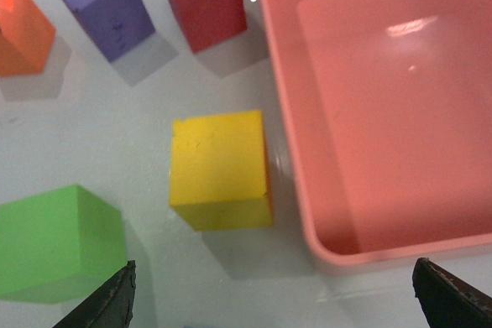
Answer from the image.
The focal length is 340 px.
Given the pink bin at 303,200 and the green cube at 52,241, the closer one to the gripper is the pink bin.
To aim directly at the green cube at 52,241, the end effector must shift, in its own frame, down.
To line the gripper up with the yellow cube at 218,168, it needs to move 1.7 cm left.
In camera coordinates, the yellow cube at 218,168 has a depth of 20.7 cm.
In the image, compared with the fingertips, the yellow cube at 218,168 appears higher.
